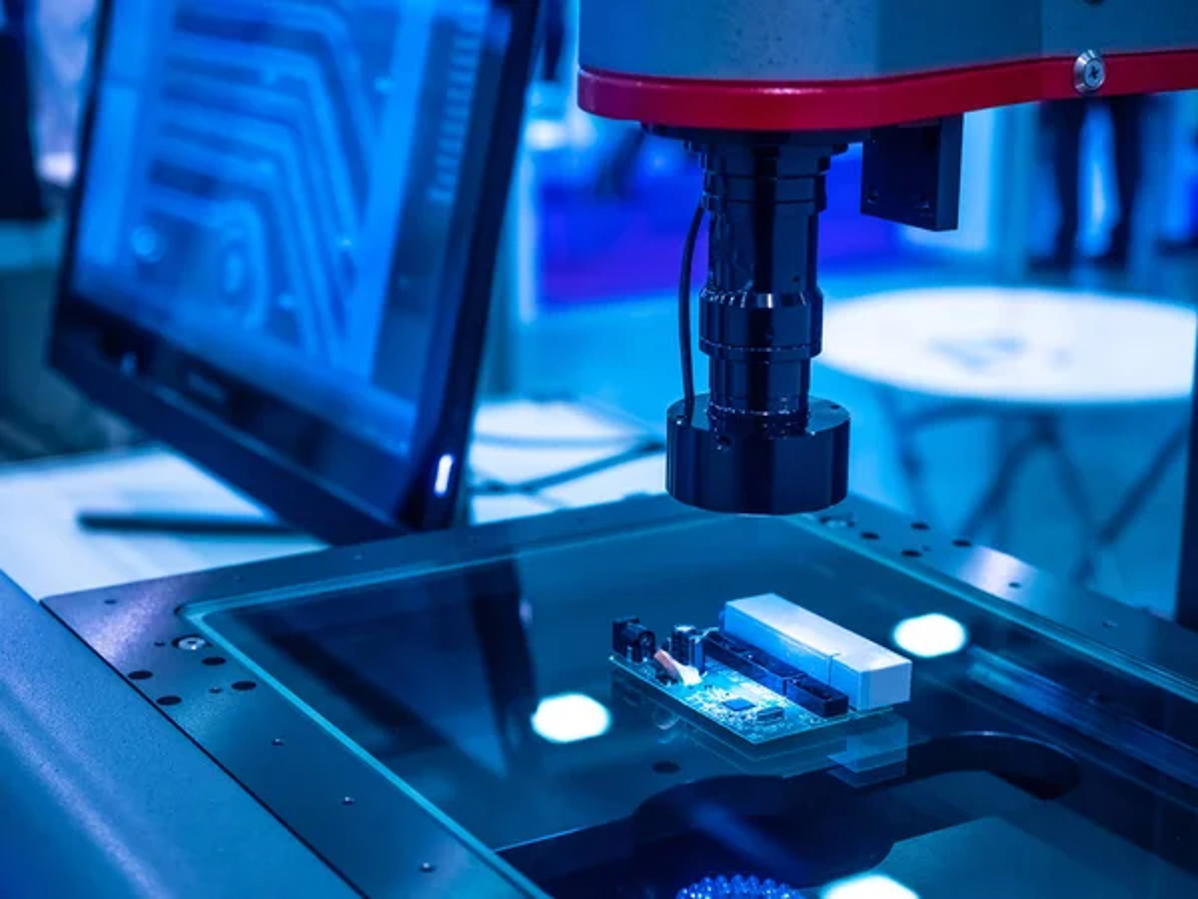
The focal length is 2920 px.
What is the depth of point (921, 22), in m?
0.971
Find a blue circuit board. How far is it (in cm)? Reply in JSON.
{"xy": [735, 704], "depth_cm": 112.8}
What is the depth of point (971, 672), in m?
1.167
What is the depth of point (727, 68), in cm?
96.7
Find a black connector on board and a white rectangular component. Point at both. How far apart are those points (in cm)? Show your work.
Black connector on board: at (775, 676), depth ≈ 114.3 cm
White rectangular component: at (821, 650), depth ≈ 114.2 cm
Offset in the image plane ≈ 2.1 cm
Depth offset = 114.3 − 114.2 = 0.1 cm
Straight-line distance = √(offset in the image plane² + depth offset²) = √(2.1² + 0.1²) = 2.1 cm
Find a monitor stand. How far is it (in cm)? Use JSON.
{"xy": [184, 524], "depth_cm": 170.3}
